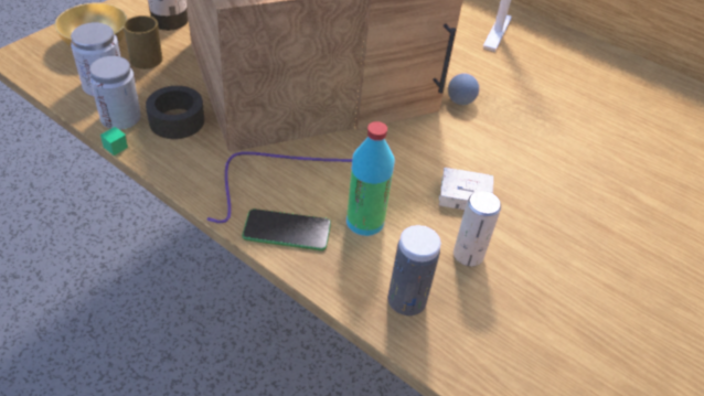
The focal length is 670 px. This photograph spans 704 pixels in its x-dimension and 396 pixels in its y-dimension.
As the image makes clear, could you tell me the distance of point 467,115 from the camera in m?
1.411

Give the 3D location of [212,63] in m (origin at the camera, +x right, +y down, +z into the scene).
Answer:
(-0.263, -0.253, 1.240)

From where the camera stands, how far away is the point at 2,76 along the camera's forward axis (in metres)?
1.398

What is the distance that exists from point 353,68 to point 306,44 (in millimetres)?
117

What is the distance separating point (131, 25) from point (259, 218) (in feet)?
1.911

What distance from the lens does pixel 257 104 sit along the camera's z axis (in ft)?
4.010

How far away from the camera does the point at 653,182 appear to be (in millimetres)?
1309

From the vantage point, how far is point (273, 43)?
1140 mm

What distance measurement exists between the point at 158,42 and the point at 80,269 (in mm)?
1085

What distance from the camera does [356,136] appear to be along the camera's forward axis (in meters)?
1.340

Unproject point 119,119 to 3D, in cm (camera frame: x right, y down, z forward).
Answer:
(-45.1, -15.2, 127.7)

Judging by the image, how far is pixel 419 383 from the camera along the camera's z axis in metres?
0.981

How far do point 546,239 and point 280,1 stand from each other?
24.18 inches

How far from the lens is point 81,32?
1.298m

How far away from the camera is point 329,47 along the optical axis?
1189 millimetres

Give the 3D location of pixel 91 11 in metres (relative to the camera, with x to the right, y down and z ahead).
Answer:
(-0.598, -0.427, 1.503)

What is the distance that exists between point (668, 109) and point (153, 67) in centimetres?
112.7
